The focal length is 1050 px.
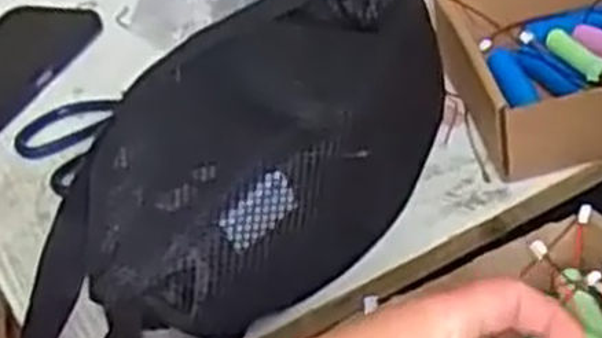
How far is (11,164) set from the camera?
68.0cm

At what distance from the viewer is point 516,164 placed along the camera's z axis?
578 mm

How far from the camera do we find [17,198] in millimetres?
649

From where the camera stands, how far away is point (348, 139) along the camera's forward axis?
0.525m

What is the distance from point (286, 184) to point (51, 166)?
0.724ft

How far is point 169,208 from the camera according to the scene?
52.6 cm

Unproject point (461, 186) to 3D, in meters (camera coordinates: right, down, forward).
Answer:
(0.089, 0.009, 0.581)

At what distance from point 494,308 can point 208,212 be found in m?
0.160

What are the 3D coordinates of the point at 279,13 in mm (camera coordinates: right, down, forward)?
(-11, -87, 606)

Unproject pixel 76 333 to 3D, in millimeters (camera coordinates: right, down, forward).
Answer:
(-108, 81, 533)

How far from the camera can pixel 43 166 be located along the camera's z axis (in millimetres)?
669

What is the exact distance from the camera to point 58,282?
21.00 inches

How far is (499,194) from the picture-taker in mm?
575

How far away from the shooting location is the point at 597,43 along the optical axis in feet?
2.088

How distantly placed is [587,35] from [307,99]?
0.210m
